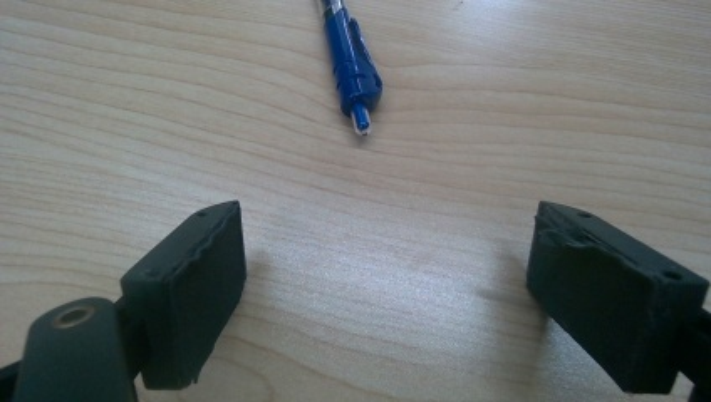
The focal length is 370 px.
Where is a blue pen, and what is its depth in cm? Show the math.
Location: (359, 82)
Opposite edges: (334, 69), (371, 61)
Size in the image = √((371 - 334)² + (69 - 61)²) = 38 px
True size ≈ 1.4 cm
Distance = focal length × true size / size in the image = 370 × 1.4 / 38 = 13.6 cm
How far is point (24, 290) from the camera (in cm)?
10.2
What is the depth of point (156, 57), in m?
0.146
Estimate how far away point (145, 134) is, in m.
0.127
